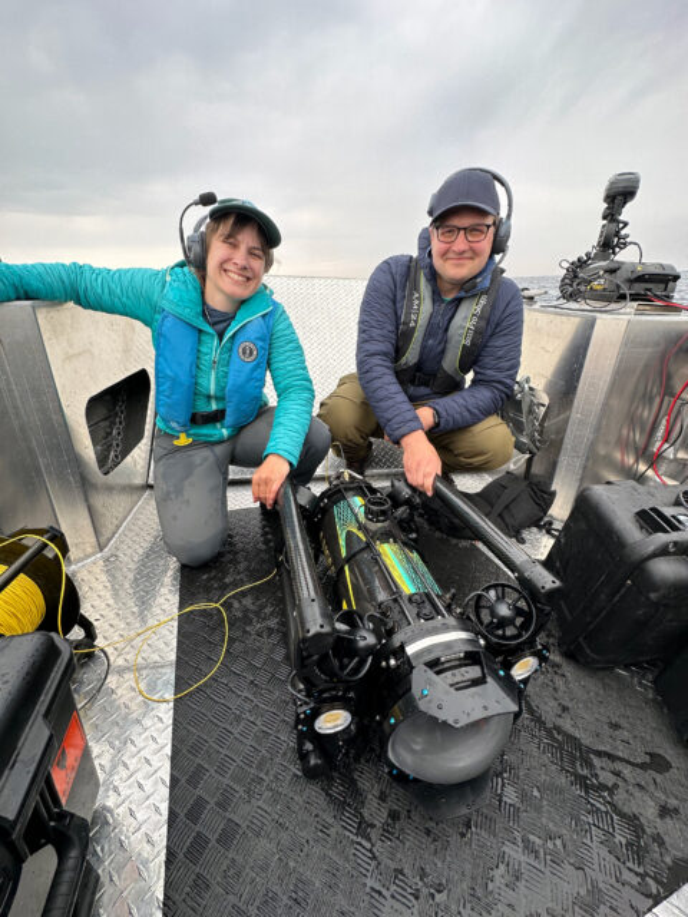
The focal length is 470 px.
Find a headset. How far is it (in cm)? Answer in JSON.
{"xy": [500, 219], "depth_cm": 143.5}
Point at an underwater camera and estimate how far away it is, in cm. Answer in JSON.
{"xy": [404, 641], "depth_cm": 88.5}
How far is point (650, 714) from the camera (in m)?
1.172
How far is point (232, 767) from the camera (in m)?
1.039
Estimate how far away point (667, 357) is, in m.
1.636
